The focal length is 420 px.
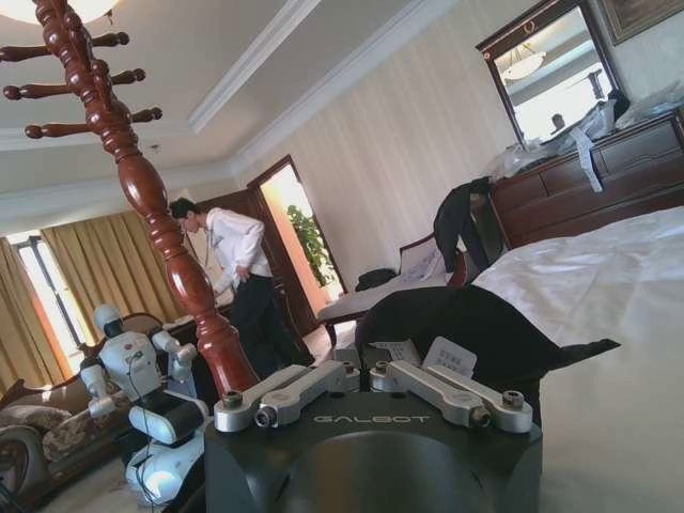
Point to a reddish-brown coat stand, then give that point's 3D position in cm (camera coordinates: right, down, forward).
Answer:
(184, 274), at (-32.4, 2.9, 89.2)

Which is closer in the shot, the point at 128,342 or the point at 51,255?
the point at 128,342

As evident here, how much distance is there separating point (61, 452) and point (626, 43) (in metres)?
4.81

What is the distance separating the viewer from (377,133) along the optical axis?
13.199 ft

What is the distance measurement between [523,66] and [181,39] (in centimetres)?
244.4

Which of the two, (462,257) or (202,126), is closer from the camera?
(462,257)

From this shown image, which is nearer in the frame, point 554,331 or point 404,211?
point 554,331

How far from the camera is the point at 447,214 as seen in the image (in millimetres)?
2924

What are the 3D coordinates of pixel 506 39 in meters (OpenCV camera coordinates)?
(1.241, -1.621, 3.028)

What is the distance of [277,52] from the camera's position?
331.0 centimetres

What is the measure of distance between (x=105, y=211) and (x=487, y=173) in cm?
407.7

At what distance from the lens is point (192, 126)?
13.689 ft

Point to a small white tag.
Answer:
(451,358)

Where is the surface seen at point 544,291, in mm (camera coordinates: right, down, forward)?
(492, 73, 983)

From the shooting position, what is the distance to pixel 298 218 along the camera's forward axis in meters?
5.33

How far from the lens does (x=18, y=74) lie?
2535 millimetres

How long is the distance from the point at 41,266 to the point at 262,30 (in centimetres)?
349.8

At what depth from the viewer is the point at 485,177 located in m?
3.02

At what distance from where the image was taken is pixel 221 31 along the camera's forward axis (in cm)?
297.2
